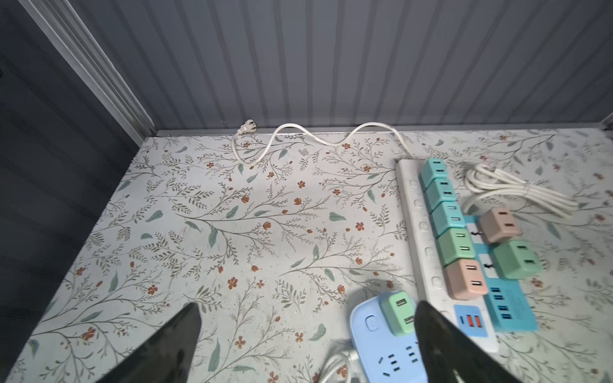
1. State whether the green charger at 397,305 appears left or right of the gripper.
Right.
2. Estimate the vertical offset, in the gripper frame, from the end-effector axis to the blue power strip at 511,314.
18.0 centimetres down.
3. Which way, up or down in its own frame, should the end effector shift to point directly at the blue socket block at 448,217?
Down.
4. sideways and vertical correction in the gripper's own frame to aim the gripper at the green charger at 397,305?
11.1 centimetres to the right and 14.3 centimetres down.
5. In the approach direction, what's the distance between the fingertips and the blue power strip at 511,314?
12.4 centimetres.
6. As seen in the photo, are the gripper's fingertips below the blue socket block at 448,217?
Yes.
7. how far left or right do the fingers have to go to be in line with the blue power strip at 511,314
27.8 centimetres to the right.
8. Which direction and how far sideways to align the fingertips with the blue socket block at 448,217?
21.4 centimetres to the right.
